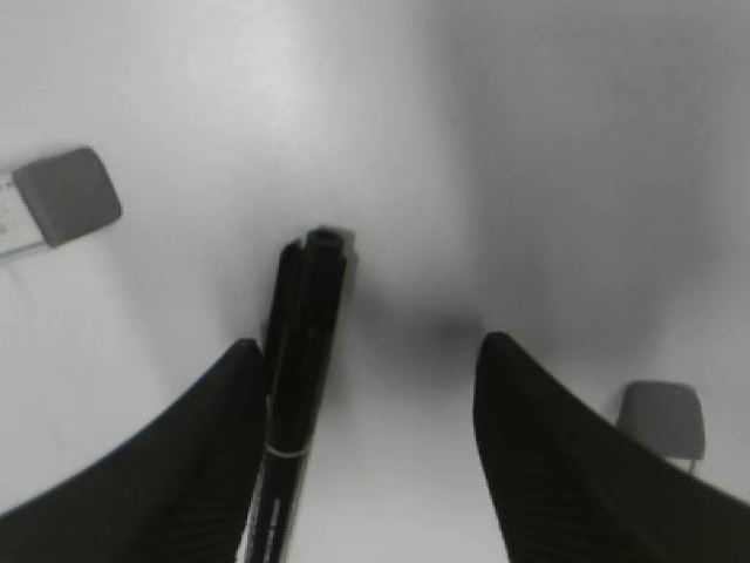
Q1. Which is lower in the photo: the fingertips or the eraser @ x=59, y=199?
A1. The fingertips are lower in the photo.

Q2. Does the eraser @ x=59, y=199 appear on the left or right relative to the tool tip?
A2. I'm going with left.

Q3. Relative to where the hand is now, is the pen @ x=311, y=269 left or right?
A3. From what I can see, left.

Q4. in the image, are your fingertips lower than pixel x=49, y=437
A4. No.

